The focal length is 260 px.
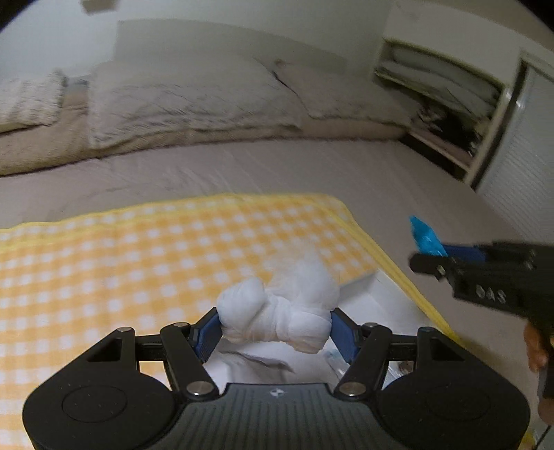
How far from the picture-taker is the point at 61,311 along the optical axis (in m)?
0.25

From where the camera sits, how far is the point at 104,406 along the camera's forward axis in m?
0.04

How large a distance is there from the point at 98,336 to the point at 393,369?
378 millimetres

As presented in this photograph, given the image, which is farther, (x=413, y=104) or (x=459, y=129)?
(x=413, y=104)

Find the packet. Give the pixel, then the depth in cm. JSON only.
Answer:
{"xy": [424, 239], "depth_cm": 18.6}

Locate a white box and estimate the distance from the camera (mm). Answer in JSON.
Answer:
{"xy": [374, 305], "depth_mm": 387}

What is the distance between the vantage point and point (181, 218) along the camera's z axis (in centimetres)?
43.3

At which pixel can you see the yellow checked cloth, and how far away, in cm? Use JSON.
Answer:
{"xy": [139, 263], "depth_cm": 34.5}

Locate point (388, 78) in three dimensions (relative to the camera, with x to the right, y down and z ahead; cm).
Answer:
(67.2, -104.4, 118.2)

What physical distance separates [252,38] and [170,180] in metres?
0.85

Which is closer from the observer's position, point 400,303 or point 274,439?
point 274,439

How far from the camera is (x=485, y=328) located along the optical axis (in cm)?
39.2

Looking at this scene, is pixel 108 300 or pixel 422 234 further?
pixel 108 300

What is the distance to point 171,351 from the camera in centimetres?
8.1

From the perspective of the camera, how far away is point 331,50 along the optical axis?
1049mm

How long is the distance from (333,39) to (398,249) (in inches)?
47.85

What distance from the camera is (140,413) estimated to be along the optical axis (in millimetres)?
46

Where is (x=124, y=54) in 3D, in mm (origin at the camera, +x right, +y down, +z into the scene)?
(-575, -751, 630)

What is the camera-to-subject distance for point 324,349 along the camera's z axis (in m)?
0.31

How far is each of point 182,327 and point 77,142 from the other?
68.5cm
